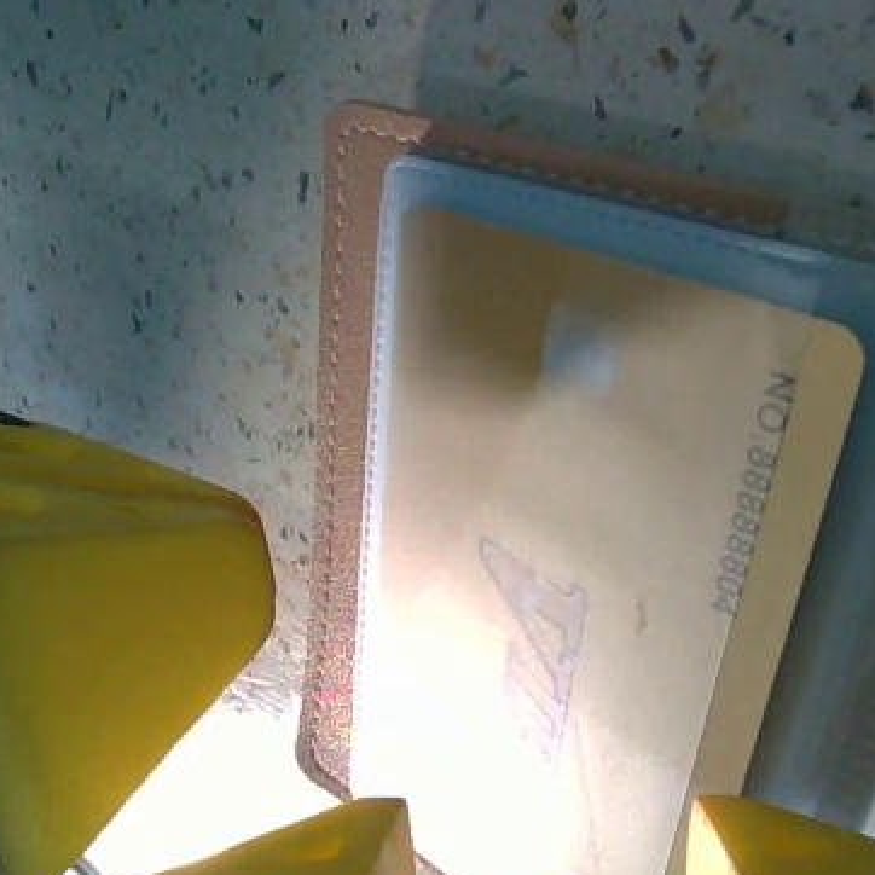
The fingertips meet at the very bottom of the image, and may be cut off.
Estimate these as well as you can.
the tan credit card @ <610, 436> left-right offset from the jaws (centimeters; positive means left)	-0.6
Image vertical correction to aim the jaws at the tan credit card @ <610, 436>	up
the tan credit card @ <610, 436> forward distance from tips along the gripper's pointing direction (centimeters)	2.0
